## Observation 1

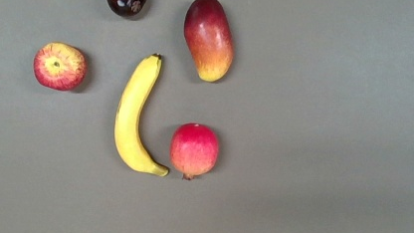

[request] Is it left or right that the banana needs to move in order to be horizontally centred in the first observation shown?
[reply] right
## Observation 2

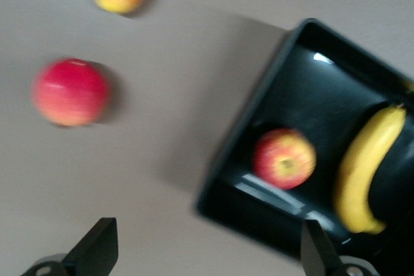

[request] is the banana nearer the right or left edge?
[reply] right
